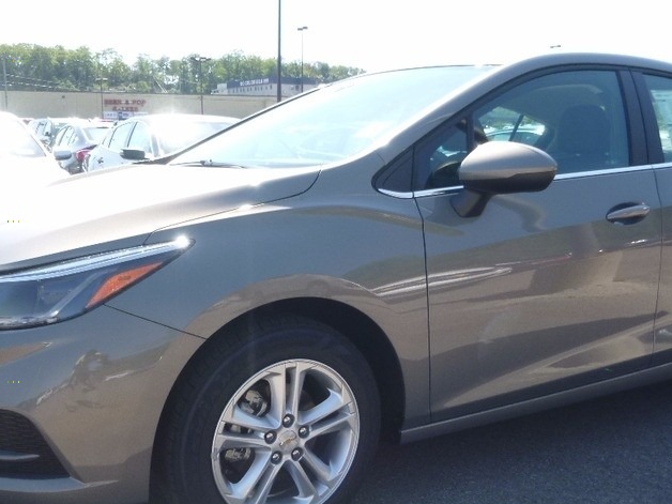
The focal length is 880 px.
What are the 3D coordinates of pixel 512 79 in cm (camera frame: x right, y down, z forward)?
(68, -67, 342)

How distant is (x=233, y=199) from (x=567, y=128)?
59.5 inches

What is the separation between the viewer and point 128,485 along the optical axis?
2596mm

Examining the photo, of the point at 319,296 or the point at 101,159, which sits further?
the point at 101,159

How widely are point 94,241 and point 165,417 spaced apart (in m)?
0.56

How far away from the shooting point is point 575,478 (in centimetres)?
346

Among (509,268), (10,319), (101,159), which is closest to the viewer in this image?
(10,319)

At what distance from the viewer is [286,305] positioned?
278 cm

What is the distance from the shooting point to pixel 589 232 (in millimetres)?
3377

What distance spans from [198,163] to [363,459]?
1.45m

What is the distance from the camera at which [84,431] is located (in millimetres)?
2490

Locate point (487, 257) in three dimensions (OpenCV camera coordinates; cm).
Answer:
(53, 2, 311)

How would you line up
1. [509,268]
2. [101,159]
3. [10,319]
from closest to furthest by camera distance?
1. [10,319]
2. [509,268]
3. [101,159]

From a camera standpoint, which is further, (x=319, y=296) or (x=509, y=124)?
(x=509, y=124)

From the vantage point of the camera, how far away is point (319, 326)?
2825 millimetres

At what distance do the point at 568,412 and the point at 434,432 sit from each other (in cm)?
132

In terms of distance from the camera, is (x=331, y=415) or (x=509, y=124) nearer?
(x=331, y=415)

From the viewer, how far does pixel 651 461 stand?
364cm

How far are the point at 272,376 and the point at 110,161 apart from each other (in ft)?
26.1

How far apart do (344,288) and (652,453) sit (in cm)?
177

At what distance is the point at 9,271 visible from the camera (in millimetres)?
2556

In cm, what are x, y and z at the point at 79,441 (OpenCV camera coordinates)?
(-72, 54, 249)

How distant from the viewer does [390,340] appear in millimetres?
2933
